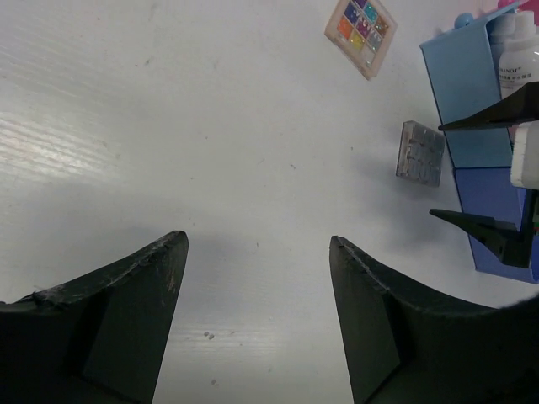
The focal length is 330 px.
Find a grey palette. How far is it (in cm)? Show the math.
Position in the image: (420, 153)
Endpoints: (417, 181), (425, 127)
Size in pixels = sqrt((425 - 417)**2 + (181 - 127)**2) = 55 px
Real size ~ 6.5 cm
Distance = focal length * real size / size in pixels = 330 * 6.5 / 55 = 39.0 cm
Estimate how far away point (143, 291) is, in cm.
10.2
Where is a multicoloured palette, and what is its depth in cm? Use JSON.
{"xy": [360, 23], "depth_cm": 33.2}
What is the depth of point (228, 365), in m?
0.276
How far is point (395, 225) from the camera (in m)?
0.382
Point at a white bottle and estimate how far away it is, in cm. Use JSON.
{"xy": [515, 59], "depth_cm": 32.2}
